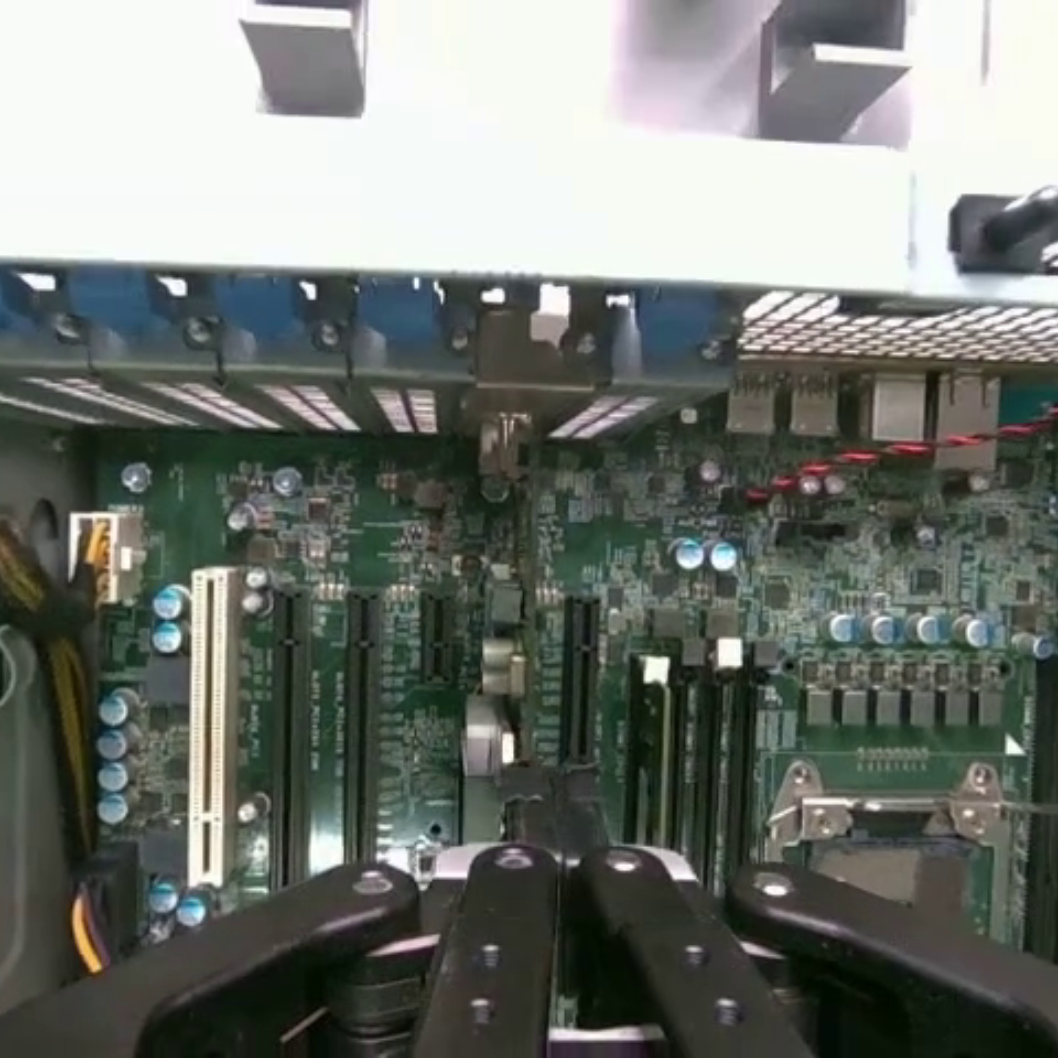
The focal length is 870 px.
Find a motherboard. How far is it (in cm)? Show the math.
Location: (783, 673)
Edges: (100, 668), (1043, 668)
Size in pixels = 1043 − 100 = 943 px
Physical size ≈ 27.7 cm
Depth = focal length × physical size / size in pixels = 870 × 27.7 / 943 = 25.6 cm
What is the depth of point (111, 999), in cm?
7.9
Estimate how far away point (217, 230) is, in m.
0.095
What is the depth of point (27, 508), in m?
0.215
